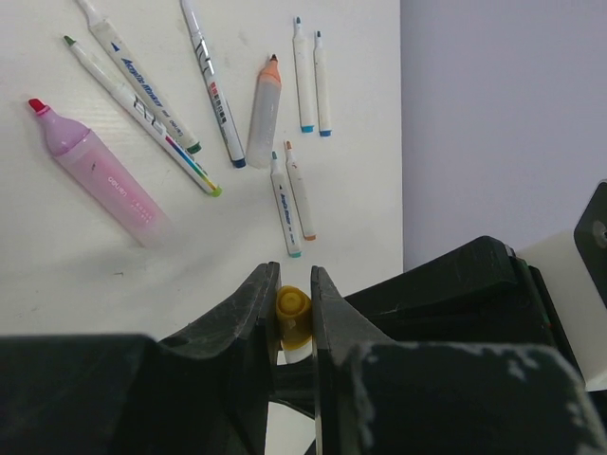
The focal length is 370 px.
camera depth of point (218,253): 0.296 m.
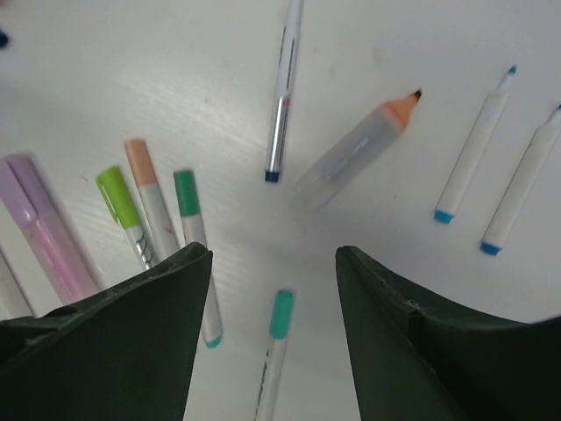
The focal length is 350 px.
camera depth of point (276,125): 0.227 m.
